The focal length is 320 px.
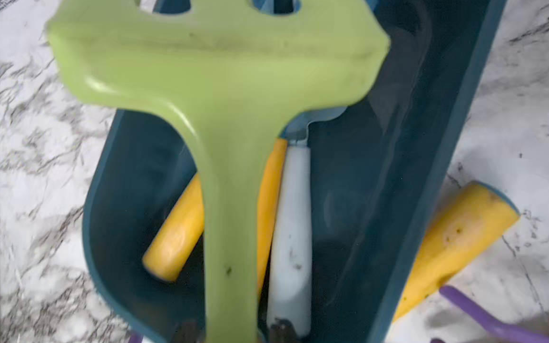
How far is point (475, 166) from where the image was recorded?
19.7 centimetres

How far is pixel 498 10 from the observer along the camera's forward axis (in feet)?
0.472

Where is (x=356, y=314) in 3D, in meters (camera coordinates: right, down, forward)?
(0.038, 0.065, 0.166)

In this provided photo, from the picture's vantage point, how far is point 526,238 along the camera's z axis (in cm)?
19.0

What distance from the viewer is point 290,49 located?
0.067 metres

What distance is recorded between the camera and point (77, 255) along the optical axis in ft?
0.823

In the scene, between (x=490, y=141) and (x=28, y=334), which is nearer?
(x=490, y=141)

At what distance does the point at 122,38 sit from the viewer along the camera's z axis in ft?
0.185

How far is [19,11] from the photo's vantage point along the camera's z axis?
0.987 ft

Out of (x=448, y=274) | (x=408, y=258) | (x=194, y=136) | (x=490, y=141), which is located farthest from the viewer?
(x=490, y=141)

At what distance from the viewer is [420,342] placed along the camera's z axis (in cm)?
19.4

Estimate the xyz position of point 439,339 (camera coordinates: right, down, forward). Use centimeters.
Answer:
(8.4, 8.2, 18.4)

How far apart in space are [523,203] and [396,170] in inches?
2.54

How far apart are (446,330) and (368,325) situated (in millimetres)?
73

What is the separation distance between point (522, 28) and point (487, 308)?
146mm

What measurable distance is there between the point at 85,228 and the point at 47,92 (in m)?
0.191

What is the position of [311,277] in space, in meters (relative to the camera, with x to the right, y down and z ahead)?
(0.021, 0.060, 0.201)

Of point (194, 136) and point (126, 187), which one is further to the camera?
point (126, 187)

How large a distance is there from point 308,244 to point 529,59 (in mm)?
156

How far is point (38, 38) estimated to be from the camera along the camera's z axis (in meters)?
0.293

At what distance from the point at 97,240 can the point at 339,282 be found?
14.3 centimetres

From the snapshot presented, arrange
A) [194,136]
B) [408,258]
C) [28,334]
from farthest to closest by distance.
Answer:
[28,334] → [408,258] → [194,136]

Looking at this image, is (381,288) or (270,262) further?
(270,262)
